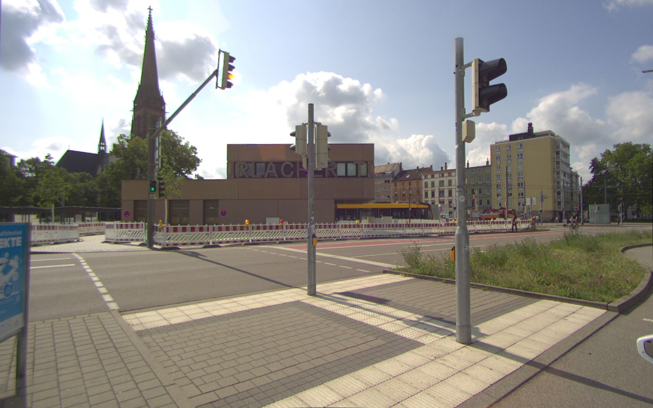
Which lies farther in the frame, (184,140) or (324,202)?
(184,140)

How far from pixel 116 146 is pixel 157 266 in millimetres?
76362

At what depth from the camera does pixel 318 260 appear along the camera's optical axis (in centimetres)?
1046

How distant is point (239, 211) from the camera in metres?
29.1

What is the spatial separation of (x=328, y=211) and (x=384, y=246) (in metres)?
14.2

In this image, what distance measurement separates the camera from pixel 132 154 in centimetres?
7567

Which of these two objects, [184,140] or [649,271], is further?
[184,140]

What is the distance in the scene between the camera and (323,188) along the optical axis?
29.2 metres

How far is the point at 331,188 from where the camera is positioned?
29.2 metres

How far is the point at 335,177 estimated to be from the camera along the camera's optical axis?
29.2m

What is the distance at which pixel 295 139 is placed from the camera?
6.47 m

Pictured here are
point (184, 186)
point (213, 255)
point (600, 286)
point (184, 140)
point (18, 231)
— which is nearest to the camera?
point (18, 231)

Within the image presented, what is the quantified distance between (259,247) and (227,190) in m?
16.5

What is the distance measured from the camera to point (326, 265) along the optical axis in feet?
31.8

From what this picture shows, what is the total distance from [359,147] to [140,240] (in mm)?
18583

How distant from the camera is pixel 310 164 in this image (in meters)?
6.34

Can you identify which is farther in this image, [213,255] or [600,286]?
[213,255]

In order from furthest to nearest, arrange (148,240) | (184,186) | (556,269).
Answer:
(184,186) → (148,240) → (556,269)

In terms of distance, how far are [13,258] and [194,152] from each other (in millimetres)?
80455

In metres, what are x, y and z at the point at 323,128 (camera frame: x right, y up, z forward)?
(-0.10, 1.46, 6.51)

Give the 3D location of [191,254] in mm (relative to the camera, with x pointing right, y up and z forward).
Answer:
(-4699, -1599, 11486)

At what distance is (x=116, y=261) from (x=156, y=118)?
9.03m

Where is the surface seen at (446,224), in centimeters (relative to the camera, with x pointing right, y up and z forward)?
(1033, -154, 2942)
